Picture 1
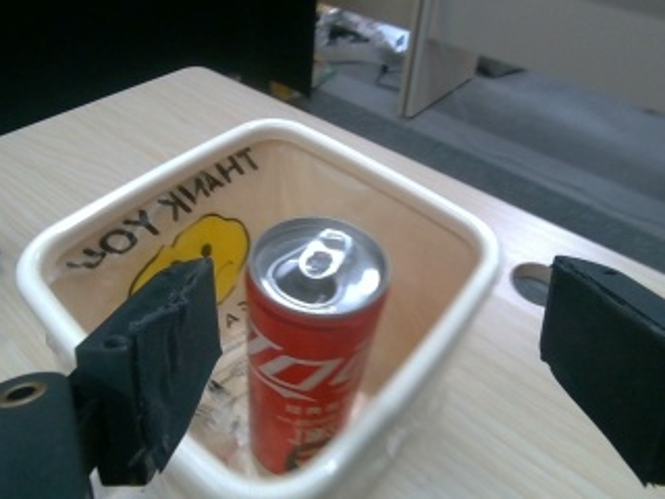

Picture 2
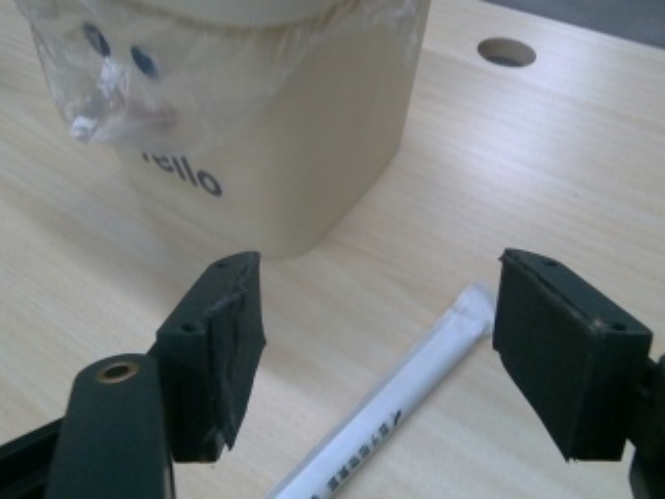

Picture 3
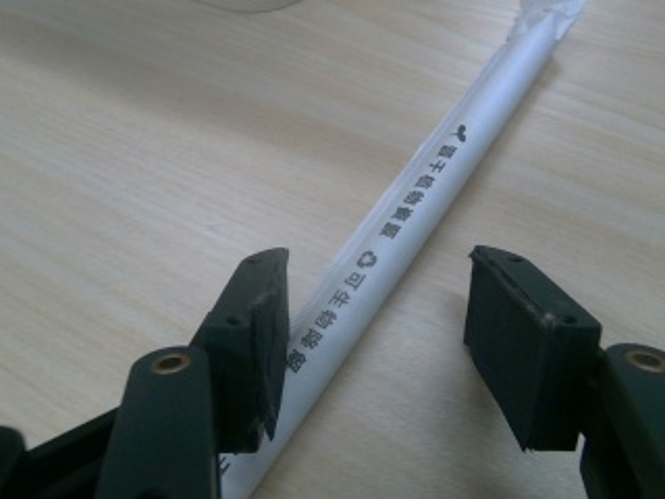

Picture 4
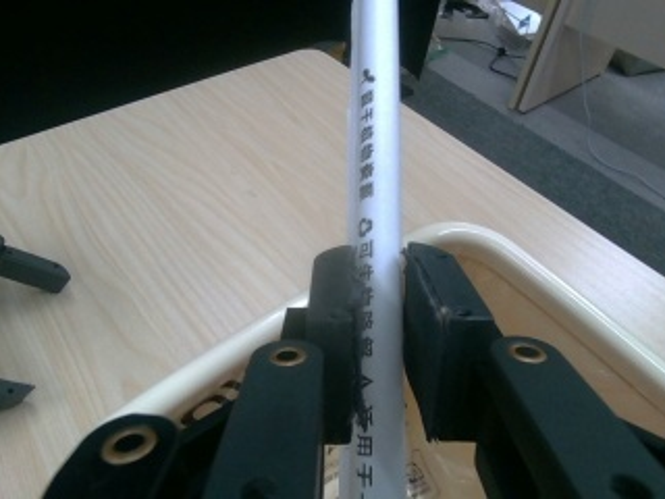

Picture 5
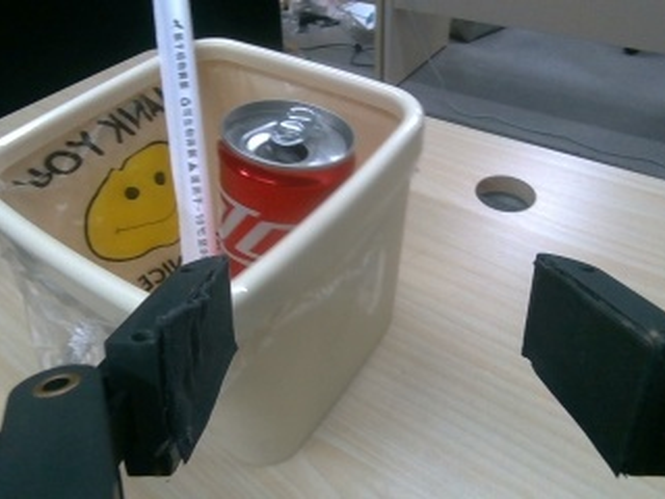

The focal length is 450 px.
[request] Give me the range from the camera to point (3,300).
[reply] ~13.1 inches
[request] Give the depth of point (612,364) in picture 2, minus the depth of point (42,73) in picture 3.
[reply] -3.9 inches
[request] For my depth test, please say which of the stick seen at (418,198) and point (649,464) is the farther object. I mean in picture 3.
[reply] The stick seen at (418,198)
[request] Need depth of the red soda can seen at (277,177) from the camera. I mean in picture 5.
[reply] ~7.2 inches
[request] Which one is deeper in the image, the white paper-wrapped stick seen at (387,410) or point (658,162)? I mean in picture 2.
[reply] Point (658,162)
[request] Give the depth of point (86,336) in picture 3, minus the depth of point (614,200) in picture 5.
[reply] -9.7 inches
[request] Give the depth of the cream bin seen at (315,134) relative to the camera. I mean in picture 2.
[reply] ~7.5 inches
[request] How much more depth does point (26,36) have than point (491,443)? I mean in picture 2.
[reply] ~7.6 inches
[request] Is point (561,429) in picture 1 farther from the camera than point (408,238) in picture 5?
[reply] No
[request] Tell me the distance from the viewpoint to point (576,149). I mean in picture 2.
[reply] ~12.0 inches
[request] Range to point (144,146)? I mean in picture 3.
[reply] ~5.8 inches
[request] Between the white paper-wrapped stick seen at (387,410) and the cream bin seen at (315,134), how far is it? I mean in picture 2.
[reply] ~4.7 inches
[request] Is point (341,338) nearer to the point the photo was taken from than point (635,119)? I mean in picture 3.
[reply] Yes
